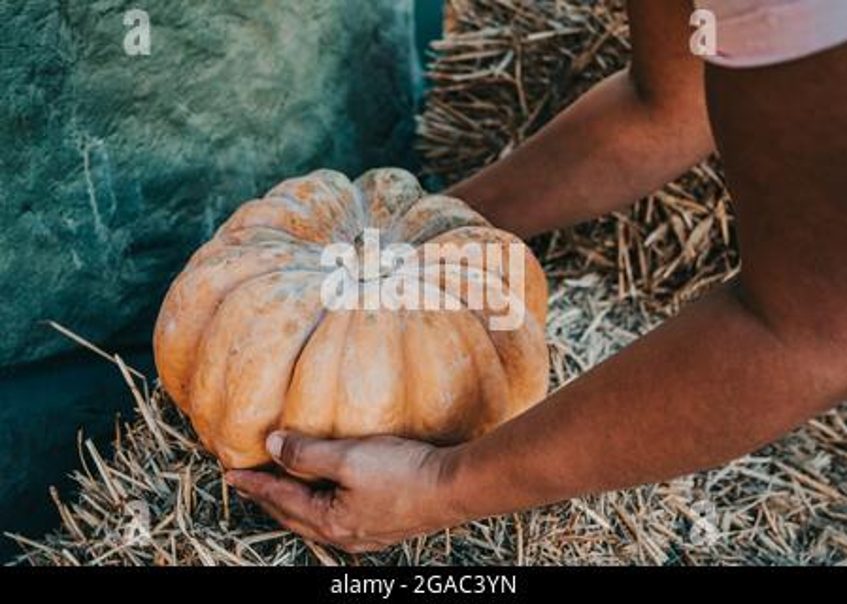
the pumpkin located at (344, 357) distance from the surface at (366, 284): 0.08 m
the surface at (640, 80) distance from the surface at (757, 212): 0.46 m
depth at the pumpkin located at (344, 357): 1.26 m
